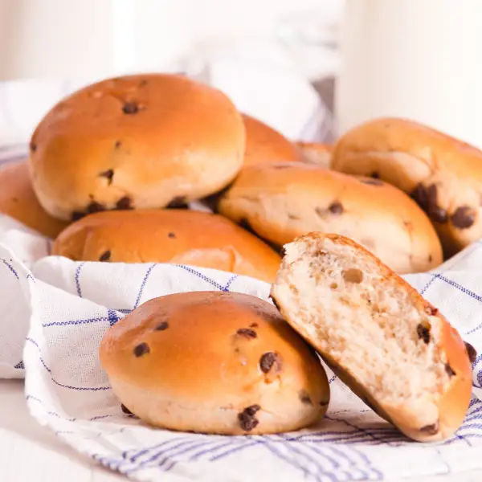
Report the depth value at the chocolate chip bun seen at 168,241. Measure in cm. Roughly is fine. Leave out the unit. -> 61
real length of the chocolate chip bun seen at 168,241? Measure in cm. Roughly is fine. Leave out the unit. -> 11
I'd like the real length of the golden brown bun seen at 214,365, please. Measure in cm. Roughly is fine. Leave out the unit. -> 9
